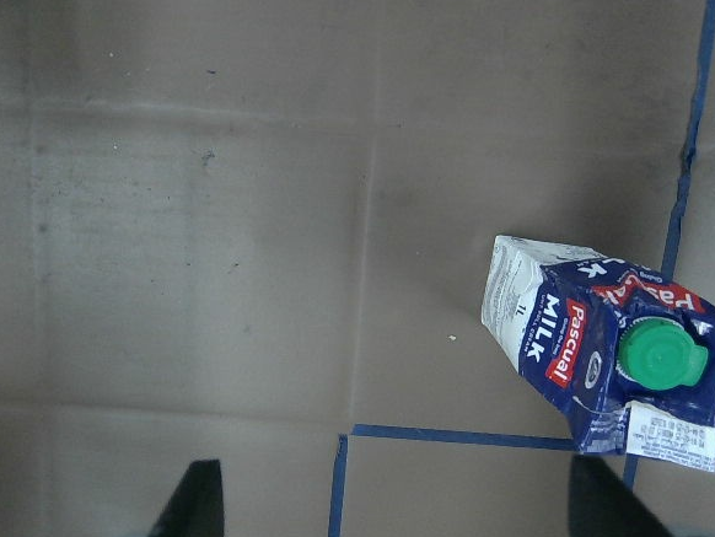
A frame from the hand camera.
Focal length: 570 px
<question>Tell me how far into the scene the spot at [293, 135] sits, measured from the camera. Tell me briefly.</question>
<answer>Looks like 0.414 m.</answer>
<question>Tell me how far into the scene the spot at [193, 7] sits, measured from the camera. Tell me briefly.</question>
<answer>Looks like 0.397 m.</answer>
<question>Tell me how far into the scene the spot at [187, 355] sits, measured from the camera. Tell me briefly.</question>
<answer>Looks like 0.446 m.</answer>
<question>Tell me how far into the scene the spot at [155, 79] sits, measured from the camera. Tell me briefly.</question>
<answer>Looks like 0.406 m.</answer>
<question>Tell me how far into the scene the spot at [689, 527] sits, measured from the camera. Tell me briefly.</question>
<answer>Looks like 0.478 m.</answer>
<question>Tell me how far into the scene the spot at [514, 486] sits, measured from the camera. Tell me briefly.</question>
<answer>Looks like 0.469 m.</answer>
